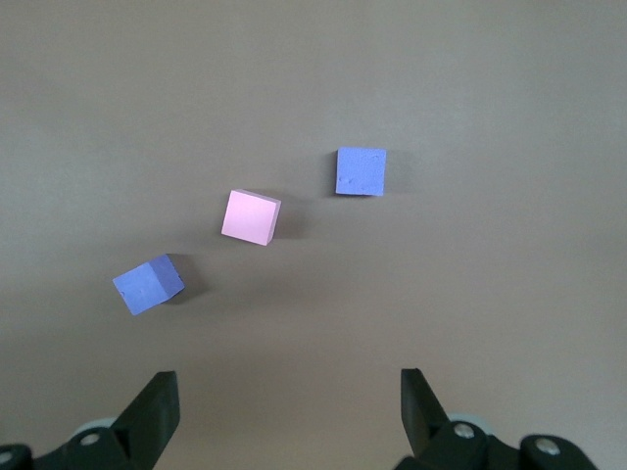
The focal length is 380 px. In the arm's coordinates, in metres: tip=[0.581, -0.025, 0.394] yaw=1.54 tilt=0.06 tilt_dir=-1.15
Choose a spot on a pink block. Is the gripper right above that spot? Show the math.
Pink block: at (251, 215)
Spot straight below the gripper: (320, 238)
Gap right in the image ~ -0.087 m
Gap up in the image ~ 0.040 m
Image right, in the arm's axes = (cos(yaw), sin(yaw)) = (cos(1.54), sin(1.54)) = (0.031, 1.000)
Image up, in the arm's axes = (-sin(yaw), cos(yaw)) = (-1.000, 0.031)
Move = gap right * image right + gap up * image up = -0.087 * (0.031, 1.000) + 0.040 * (-1.000, 0.031) = (-0.043, -0.086) m
Target = tip + move = (0.581, -0.025) + (-0.043, -0.086) = (0.538, -0.111) m
Distance to move = sqrt((-0.043)**2 + (-0.086)**2) = 0.096 m
Lined up (within 0.02 m)? 0.096 >= 0.02, so no
